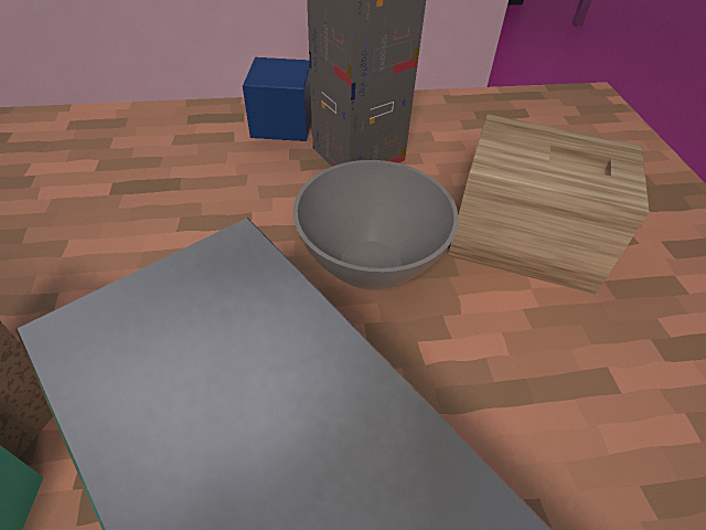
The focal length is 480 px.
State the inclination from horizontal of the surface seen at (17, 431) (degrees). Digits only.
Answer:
90
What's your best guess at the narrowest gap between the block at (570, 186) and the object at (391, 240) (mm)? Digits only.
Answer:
5
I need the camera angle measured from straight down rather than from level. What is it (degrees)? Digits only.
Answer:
42
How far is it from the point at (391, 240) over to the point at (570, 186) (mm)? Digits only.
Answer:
111
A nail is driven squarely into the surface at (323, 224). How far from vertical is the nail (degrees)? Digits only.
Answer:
59
